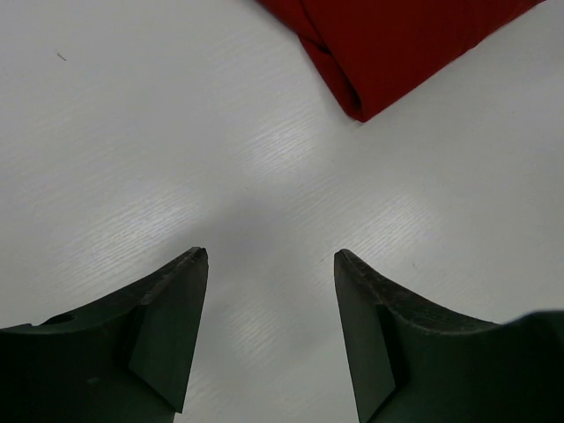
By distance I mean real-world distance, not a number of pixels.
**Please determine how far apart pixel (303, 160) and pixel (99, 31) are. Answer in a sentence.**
I'd say 17 cm.

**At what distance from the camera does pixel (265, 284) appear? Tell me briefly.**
Looks like 25 cm.

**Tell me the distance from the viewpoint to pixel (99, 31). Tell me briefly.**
Somewhere near 23 cm.

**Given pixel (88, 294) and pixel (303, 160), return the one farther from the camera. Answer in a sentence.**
Pixel (303, 160) sits farther back.

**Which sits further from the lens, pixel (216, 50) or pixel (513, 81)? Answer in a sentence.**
Pixel (513, 81) is deeper.

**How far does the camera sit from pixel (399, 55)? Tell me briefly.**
Close to 28 cm.

